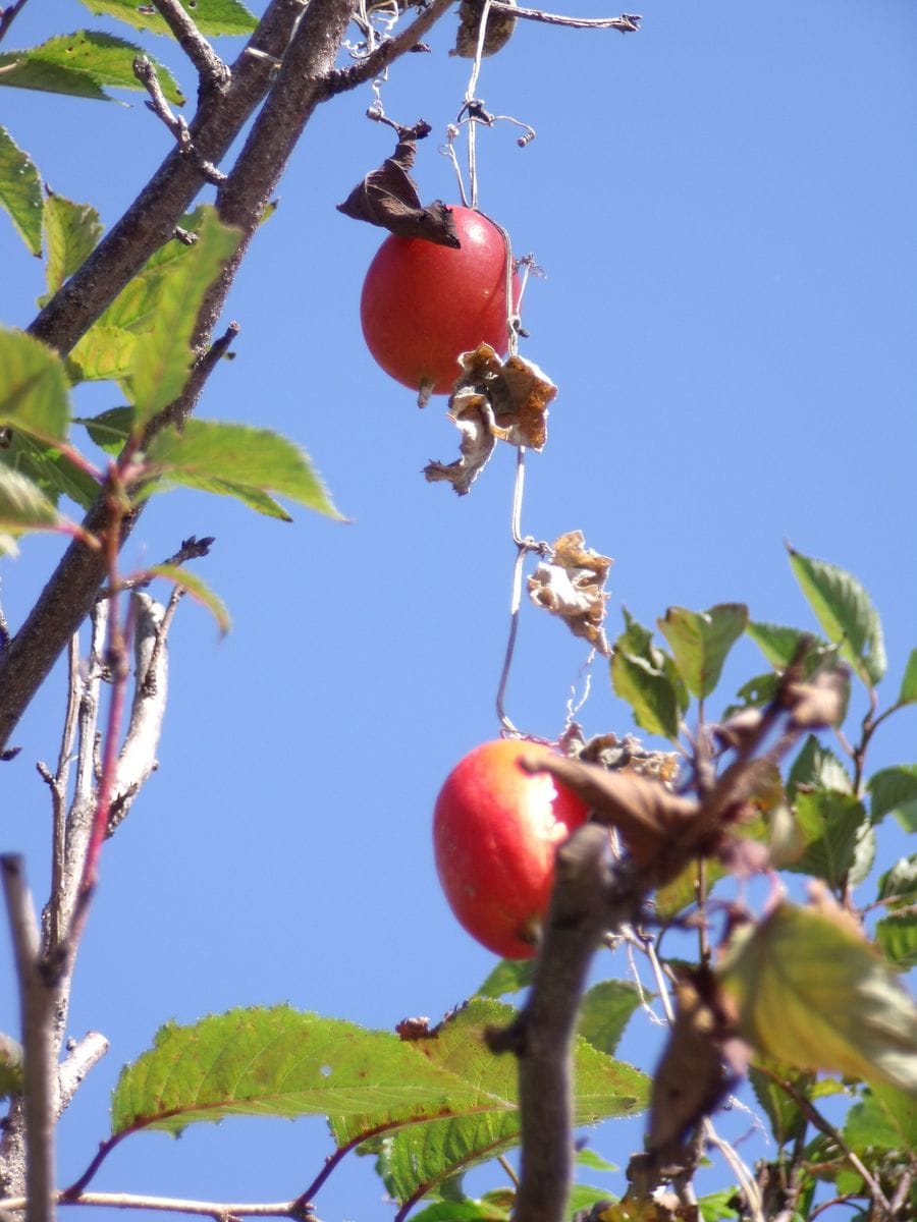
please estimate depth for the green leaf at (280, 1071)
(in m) 0.542 m.
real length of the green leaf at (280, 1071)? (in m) 0.100 m.
